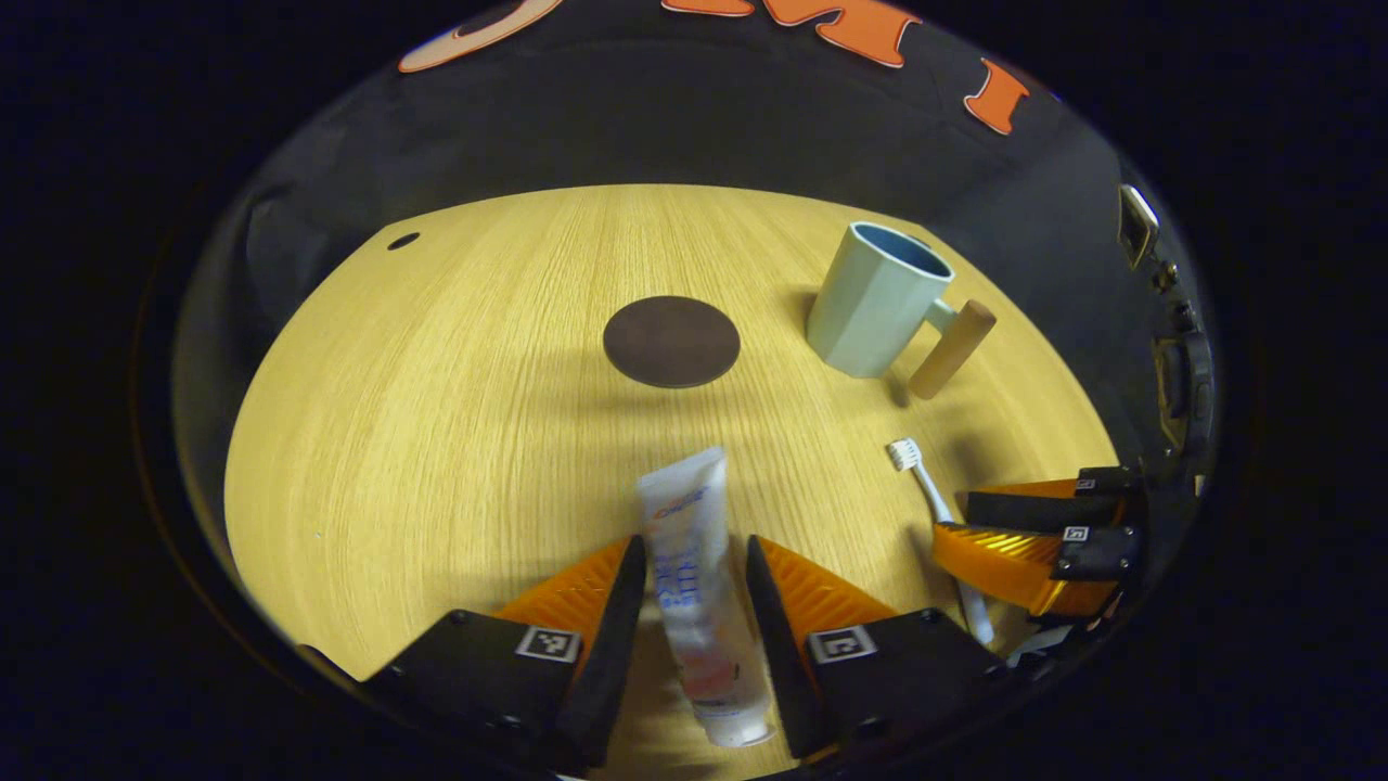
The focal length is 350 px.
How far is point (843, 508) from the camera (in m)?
0.184
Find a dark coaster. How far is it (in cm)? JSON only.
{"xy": [672, 343], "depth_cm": 24.6}
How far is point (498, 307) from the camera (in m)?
0.249
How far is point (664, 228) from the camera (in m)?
0.368
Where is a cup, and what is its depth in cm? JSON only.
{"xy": [889, 278], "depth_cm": 18.2}
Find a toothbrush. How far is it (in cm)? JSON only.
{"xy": [903, 451], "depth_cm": 20.8}
